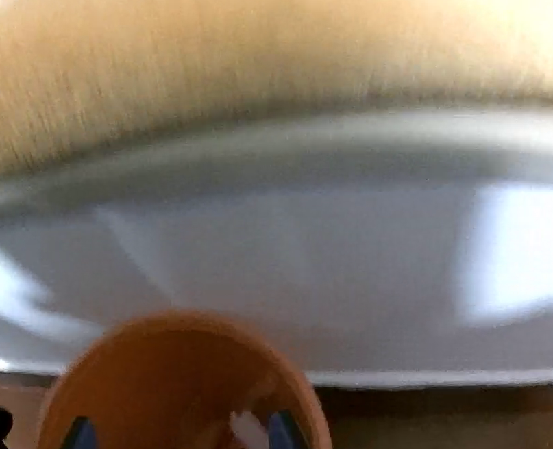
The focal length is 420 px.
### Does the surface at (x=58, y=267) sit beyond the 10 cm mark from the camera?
Yes.

